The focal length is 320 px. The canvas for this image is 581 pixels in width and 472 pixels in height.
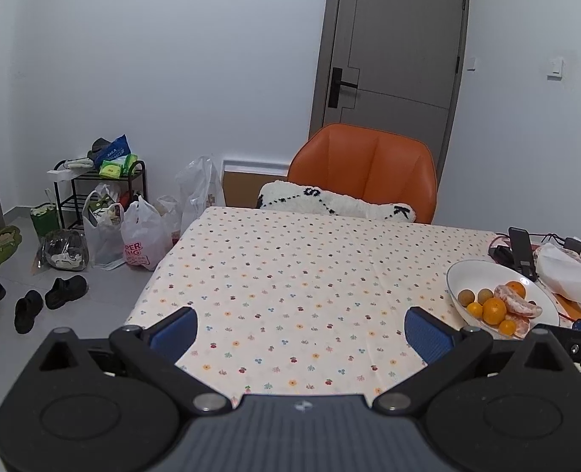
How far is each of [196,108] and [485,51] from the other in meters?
1.715

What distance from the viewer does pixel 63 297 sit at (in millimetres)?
1281

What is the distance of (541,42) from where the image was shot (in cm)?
84.8

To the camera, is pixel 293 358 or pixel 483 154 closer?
pixel 293 358

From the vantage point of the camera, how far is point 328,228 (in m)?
0.631

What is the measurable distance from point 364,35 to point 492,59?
0.744 metres

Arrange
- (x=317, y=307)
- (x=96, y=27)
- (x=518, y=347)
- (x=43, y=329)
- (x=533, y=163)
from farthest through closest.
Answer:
(x=96, y=27) > (x=43, y=329) > (x=533, y=163) > (x=317, y=307) > (x=518, y=347)

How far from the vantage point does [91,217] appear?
1.536 metres

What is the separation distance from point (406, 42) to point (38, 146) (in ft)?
8.560

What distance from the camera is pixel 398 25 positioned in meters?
1.469

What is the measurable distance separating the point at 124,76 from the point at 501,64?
215.6 cm

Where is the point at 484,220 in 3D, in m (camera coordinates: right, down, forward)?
(0.995, -0.078, 1.403)

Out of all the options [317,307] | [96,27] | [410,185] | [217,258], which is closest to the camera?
[317,307]

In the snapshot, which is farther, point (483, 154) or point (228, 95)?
point (228, 95)

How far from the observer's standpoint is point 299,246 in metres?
0.555

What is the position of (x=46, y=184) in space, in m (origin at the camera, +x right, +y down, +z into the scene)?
(-1.695, -0.349, 1.676)

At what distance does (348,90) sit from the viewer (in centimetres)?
166.4

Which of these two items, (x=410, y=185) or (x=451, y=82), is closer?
(x=410, y=185)

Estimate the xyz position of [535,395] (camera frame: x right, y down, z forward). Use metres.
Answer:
(0.055, 0.036, 0.048)

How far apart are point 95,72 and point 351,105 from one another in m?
1.650

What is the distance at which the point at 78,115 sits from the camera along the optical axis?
5.434 ft

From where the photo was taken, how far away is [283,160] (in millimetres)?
1866

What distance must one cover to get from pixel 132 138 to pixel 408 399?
209.7 cm
